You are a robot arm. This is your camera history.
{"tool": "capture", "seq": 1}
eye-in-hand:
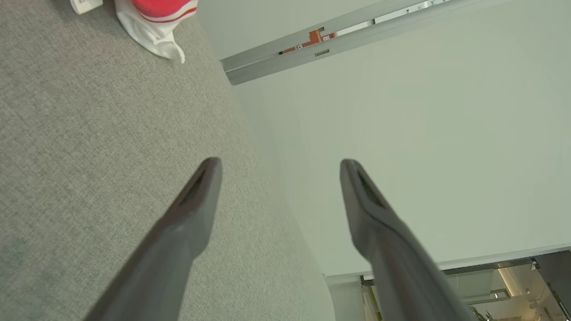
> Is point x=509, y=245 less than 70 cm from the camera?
No.
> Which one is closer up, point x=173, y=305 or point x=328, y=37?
Point x=173, y=305.
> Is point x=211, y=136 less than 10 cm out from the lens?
No.
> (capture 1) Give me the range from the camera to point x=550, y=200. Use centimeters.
Around 97.0 cm.
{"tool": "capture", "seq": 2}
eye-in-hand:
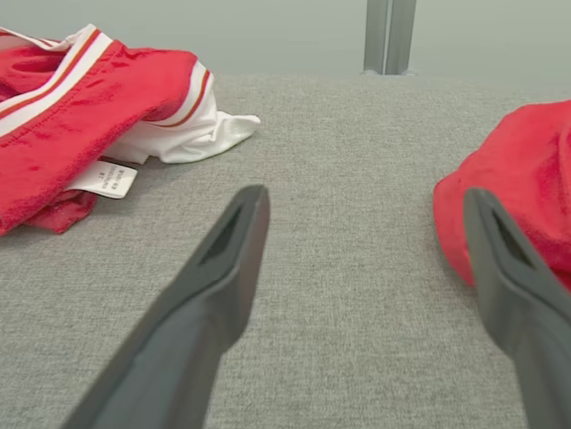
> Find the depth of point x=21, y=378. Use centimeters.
Around 21.5 cm.
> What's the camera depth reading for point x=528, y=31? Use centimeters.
Around 72.0 cm.
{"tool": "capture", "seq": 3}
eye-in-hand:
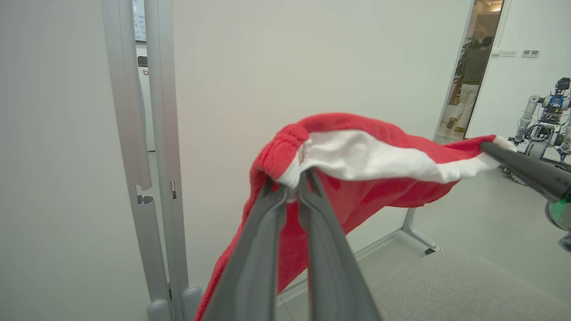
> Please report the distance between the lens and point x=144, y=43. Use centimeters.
Around 30.1 cm.
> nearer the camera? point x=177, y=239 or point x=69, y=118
Point x=69, y=118.
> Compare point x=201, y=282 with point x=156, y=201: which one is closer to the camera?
Point x=156, y=201.
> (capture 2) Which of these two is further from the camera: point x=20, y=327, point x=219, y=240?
Point x=20, y=327.
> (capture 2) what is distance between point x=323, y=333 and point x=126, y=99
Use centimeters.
Around 17.1 cm.
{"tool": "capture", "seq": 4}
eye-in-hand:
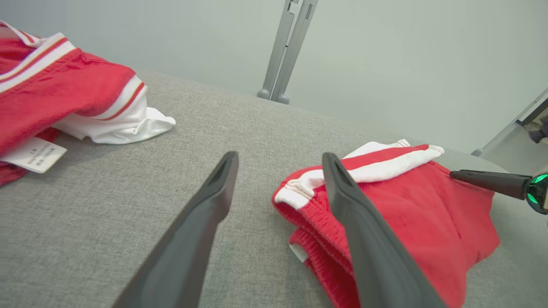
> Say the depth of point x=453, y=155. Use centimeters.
Around 41.7 cm.
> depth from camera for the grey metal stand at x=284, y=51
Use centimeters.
Around 61.1 cm.
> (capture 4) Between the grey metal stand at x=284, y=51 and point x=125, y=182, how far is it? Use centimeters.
Around 56.3 cm.
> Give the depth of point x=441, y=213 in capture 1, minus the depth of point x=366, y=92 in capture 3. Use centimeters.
47.1 cm.
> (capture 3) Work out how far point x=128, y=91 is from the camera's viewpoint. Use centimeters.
Around 30.9 cm.
